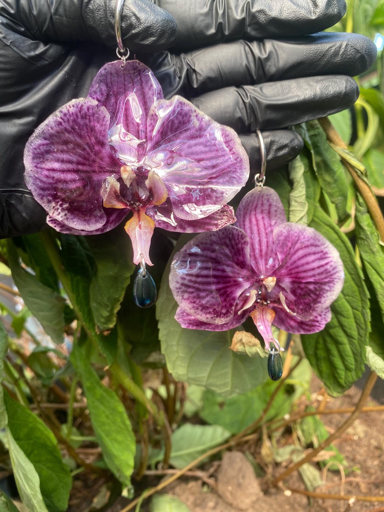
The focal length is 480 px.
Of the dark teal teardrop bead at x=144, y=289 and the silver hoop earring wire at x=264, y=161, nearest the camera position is the dark teal teardrop bead.
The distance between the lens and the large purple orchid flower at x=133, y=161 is 5.8 inches.
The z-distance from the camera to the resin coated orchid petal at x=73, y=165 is 5.8 inches.
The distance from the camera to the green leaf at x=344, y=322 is 7.5 inches.
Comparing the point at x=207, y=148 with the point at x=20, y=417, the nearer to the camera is the point at x=207, y=148.
